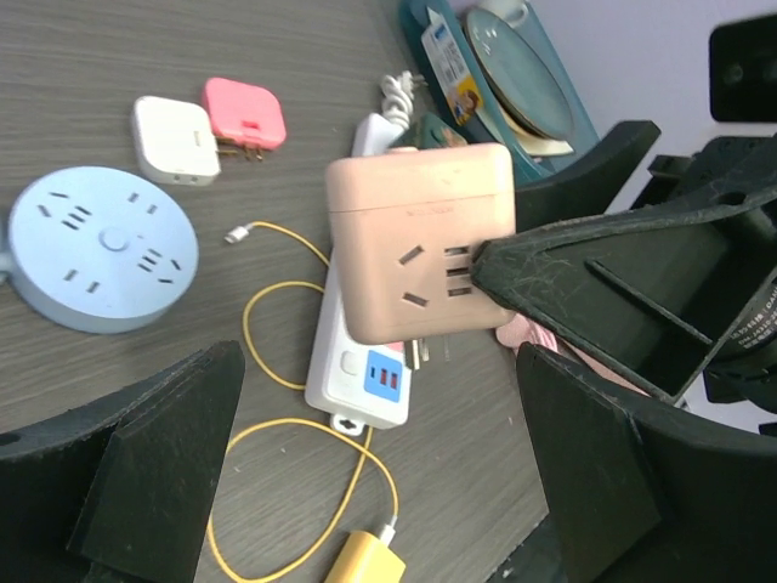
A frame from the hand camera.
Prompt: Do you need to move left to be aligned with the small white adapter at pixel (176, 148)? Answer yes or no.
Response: yes

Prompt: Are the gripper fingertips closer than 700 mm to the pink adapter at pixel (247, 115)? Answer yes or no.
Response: yes

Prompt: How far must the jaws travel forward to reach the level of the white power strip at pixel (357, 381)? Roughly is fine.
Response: ~91 mm

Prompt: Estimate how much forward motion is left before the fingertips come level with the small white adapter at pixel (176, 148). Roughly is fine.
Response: ~223 mm

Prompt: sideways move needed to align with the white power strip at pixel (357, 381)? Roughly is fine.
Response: 19 mm left

